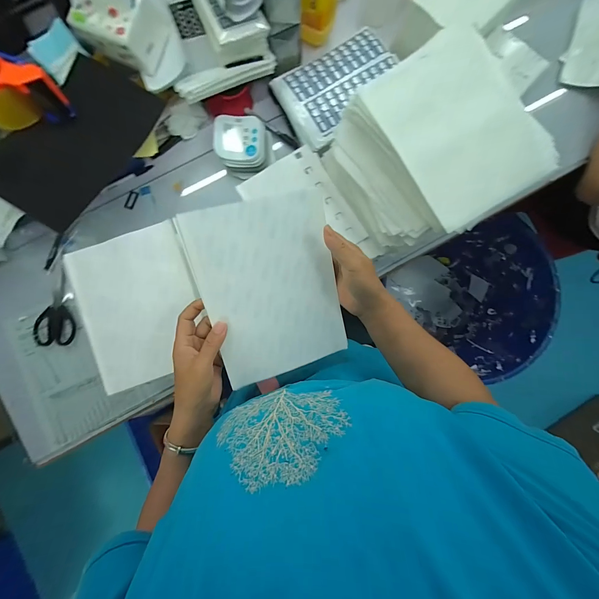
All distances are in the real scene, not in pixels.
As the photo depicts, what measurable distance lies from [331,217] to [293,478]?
44.4 cm

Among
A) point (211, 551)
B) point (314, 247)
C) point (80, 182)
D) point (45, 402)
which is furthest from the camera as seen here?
point (45, 402)

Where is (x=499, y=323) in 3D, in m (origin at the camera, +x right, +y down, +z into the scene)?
(0.697, 0.083, 0.945)

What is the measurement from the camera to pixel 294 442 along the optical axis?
26.4 cm

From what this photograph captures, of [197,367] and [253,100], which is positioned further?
[253,100]

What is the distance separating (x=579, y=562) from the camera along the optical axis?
0.157m

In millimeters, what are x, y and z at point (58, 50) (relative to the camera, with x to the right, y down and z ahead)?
(-440, -454, 493)

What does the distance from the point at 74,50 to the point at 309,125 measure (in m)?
0.450

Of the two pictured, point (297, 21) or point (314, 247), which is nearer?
point (314, 247)

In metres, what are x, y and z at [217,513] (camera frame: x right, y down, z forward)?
(-0.068, 0.176, 0.222)

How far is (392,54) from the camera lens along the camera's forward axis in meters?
0.563

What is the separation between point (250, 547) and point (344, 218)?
1.646 feet

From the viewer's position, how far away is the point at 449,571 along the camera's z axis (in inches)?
6.58

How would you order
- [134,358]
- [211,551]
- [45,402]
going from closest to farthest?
[211,551], [134,358], [45,402]

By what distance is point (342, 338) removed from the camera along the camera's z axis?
15.30 inches

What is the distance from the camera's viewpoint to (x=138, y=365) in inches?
16.13

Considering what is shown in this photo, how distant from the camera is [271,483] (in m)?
0.236

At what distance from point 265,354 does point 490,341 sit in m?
0.932

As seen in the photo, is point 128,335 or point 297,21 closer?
point 128,335

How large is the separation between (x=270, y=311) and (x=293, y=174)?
330 millimetres

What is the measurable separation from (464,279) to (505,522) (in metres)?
1.106

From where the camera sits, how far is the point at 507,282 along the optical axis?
3.089ft

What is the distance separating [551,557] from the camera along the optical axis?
0.162 m
